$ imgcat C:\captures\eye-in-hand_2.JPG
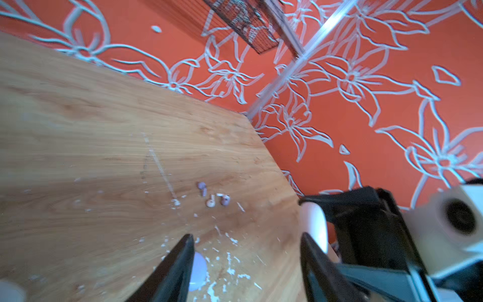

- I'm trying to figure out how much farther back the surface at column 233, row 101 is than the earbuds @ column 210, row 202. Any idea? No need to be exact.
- 0.46 m farther.
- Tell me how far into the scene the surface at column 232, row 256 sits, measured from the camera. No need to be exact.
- About 0.34 m.
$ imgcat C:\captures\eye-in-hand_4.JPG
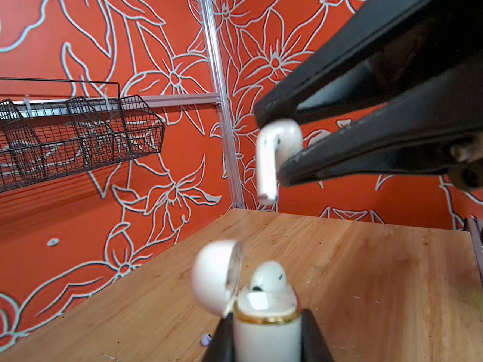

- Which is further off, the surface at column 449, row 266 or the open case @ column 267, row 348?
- I'd go with the surface at column 449, row 266.
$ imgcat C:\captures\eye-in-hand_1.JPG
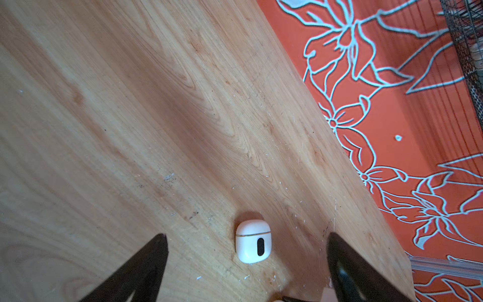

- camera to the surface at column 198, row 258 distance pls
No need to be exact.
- Roughly 0.19 m from the viewpoint.
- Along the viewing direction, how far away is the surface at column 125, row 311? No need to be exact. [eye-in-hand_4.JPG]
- 0.52 m, roughly.
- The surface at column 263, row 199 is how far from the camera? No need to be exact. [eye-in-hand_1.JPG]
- The camera is 0.27 m from the surface at column 263, row 199.
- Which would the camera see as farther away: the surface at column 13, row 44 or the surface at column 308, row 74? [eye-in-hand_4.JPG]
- It's the surface at column 13, row 44.
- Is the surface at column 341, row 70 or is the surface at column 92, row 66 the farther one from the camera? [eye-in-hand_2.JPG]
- It would be the surface at column 341, row 70.
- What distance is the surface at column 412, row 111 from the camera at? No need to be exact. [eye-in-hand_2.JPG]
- Its depth is about 0.60 m.
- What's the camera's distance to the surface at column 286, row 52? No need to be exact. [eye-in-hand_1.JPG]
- Roughly 0.47 m.
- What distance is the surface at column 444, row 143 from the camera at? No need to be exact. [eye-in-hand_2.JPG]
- About 0.55 m.
